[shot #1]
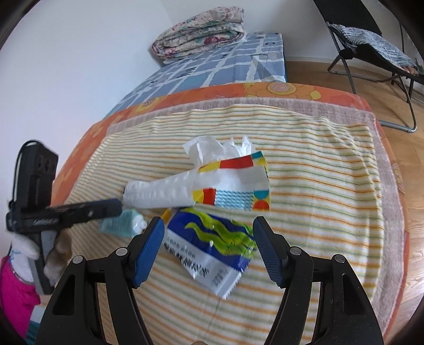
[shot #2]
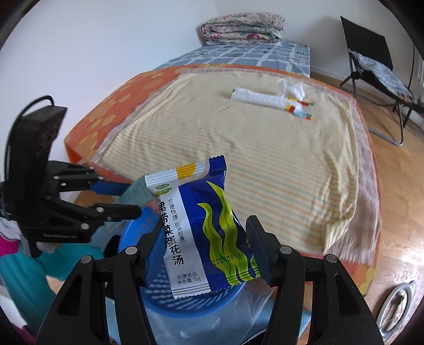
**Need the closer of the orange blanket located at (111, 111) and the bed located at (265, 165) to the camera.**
The bed.

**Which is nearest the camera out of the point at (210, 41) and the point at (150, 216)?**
The point at (150, 216).

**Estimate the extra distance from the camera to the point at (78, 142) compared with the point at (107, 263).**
42.2 cm.

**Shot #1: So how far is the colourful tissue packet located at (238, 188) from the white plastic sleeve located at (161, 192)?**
8.1 cm.

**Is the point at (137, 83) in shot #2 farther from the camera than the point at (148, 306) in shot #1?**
Yes.

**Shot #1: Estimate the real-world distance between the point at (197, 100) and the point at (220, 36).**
91.4 cm.

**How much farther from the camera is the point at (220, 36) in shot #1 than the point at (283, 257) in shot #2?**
74.0 cm.

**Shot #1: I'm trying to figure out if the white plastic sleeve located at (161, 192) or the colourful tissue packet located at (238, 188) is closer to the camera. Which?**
The colourful tissue packet.

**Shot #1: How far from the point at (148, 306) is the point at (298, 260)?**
15.4 cm.

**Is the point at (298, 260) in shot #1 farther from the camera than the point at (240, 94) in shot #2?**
No.

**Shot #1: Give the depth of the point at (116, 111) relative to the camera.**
73.7 cm.

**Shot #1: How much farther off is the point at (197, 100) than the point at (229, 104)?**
8.3 cm.

